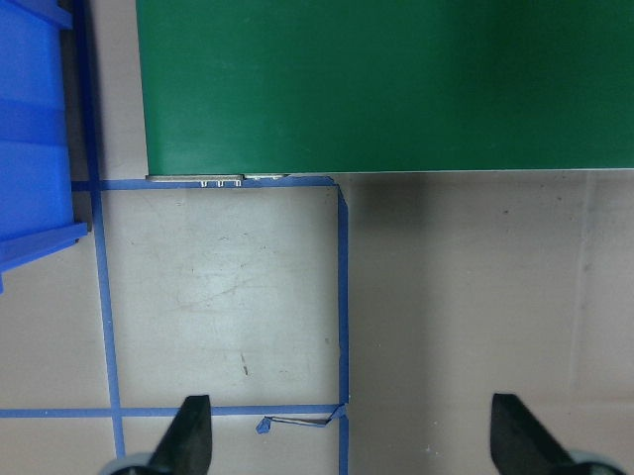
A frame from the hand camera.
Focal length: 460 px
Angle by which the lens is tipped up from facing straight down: 10°
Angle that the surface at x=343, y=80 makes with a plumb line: 89°
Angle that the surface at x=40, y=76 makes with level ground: 90°
